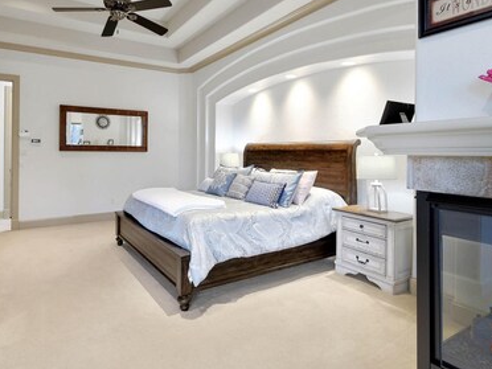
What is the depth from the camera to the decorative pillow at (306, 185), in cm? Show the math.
Edge pixels: (310, 170), (298, 205)
Actual size across the view ≈ 38.2 cm
Size in pixels = √((310 - 298)² + (205 - 170)²) = 37 px
Focal length ≈ 320 px
Depth = focal length · actual size / size in pixels = 320 · 38.2 / 37 = 330.4 cm
